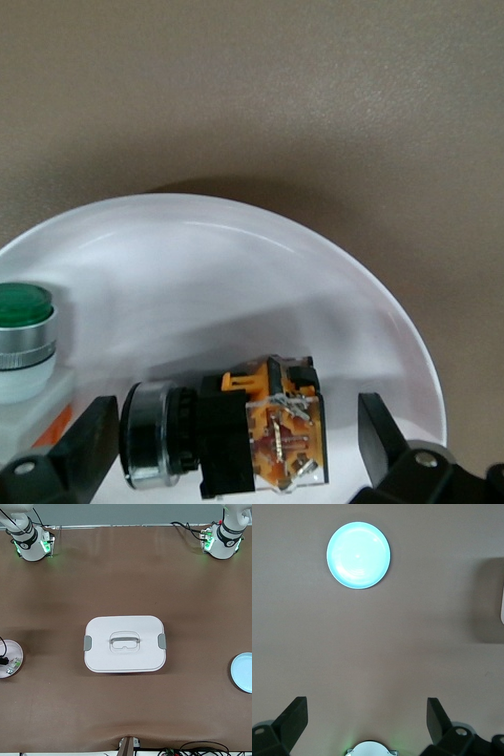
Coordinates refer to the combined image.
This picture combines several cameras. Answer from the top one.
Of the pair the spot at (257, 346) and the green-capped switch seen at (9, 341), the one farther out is the spot at (257, 346).
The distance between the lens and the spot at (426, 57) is 127mm.
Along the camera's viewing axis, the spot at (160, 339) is 156mm out.
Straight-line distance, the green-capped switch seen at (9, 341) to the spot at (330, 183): 115mm.
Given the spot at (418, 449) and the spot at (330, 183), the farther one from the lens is the spot at (330, 183).
